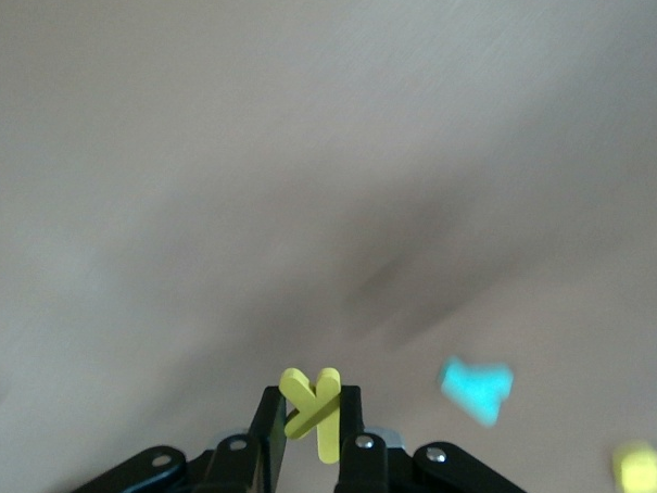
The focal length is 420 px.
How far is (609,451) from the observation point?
0.691 feet

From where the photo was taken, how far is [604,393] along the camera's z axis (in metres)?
0.20

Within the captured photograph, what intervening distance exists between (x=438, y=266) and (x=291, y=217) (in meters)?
0.07

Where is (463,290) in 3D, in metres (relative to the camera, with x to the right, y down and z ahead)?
(0.062, 0.020, 0.193)

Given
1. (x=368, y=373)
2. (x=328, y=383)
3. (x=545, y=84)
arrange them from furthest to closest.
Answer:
(x=368, y=373) → (x=545, y=84) → (x=328, y=383)

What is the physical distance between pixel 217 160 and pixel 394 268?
9.2cm

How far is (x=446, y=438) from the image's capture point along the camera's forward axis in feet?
0.70

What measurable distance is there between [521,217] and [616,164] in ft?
0.15

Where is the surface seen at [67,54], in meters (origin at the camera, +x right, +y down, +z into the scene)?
(-0.108, -0.079, 0.176)

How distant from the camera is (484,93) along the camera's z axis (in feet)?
0.56

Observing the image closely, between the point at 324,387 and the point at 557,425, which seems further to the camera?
the point at 557,425

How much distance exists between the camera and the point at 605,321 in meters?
0.19

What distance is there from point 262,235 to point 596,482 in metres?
0.22

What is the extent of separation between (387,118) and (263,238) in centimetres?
7.5

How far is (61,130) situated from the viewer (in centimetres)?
18.4

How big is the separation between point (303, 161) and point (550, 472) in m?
0.20

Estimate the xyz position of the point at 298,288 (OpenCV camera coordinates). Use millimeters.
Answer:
(-14, 20, 197)

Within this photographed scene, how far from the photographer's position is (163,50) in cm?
17.4

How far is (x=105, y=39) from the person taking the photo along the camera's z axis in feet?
0.57

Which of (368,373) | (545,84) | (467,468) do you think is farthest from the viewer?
(368,373)

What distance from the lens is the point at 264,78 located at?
0.17 m

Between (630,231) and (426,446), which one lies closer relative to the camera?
(426,446)
